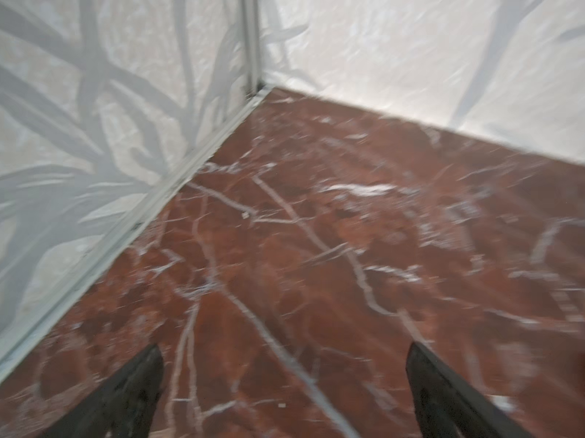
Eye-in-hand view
the surface at <180, 411>/the surface at <41, 297> closer to camera: The surface at <180, 411>
closest between the surface at <59, 349> and the surface at <124, 45>: The surface at <59, 349>
distance camera to the surface at <493, 325>: 235 mm
depth at the surface at <321, 237>: 282 mm
the surface at <563, 388> camera depth: 207 mm
